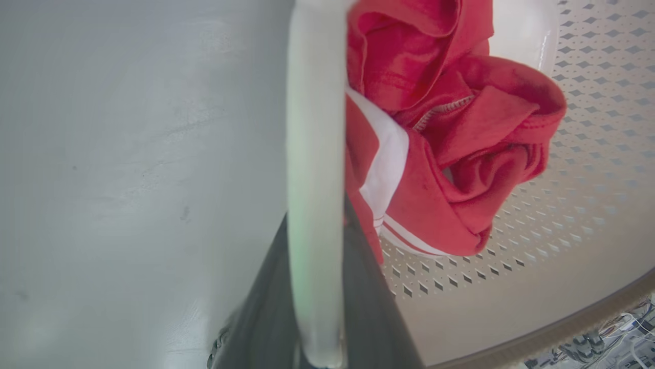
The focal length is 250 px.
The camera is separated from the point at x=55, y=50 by 20.8 centimeters.
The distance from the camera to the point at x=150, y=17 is 21.6 centimeters.
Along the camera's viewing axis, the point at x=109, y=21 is 21.0 centimeters out.
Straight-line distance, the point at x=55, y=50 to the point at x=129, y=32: 6.8 centimeters.
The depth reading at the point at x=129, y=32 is 21.7 centimeters.
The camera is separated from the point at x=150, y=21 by 21.7 centimeters.
